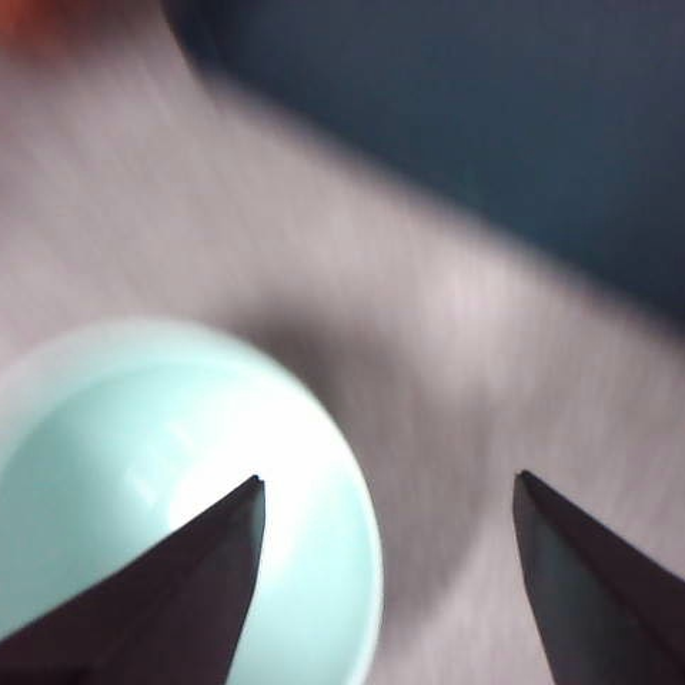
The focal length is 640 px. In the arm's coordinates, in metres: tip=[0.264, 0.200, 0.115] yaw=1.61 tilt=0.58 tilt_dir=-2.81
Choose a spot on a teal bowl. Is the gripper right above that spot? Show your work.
Teal bowl: at (126, 424)
Going straight down, the gripper lands at: (439, 480)
Gap right in the image ≈ -0.096 m
Gap up in the image ≈ 0.017 m
Image right, in the arm's axes = (cos(yaw), sin(yaw)) = (cos(1.61), sin(1.61)) = (-0.039, 0.999)
Image up, in the arm's axes = (-sin(yaw), cos(yaw)) = (-0.999, -0.039)
Move = gap right × image right + gap up × image up = -0.096 × (-0.039, 0.999) + 0.017 × (-0.999, -0.039) = (-0.013, -0.097) m
New position = tip + move = (0.264, 0.200) + (-0.013, -0.097) = (0.251, 0.103) m
Distance to move = √((-0.013)² + (-0.097)²) = 0.098 m
Lined up (within 0.02 m)? 0.098 ≥ 0.02, so no
